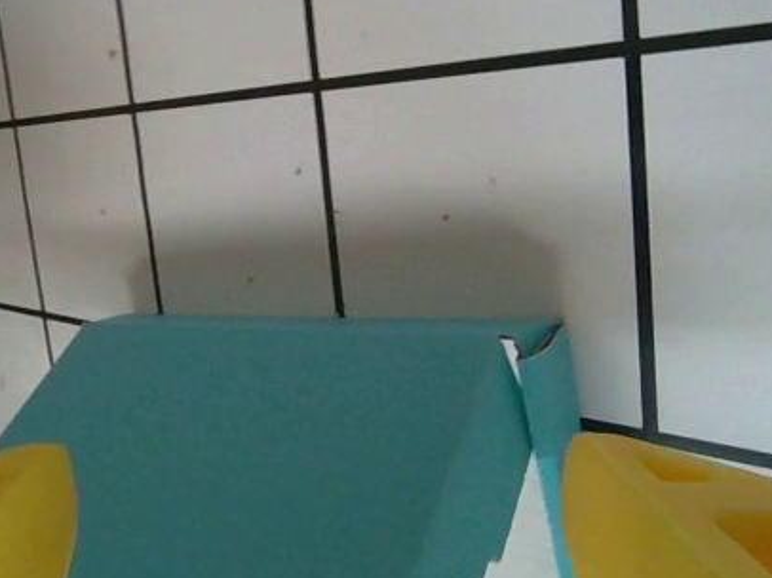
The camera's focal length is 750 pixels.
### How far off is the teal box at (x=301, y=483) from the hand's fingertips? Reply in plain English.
That's about 9.6cm.

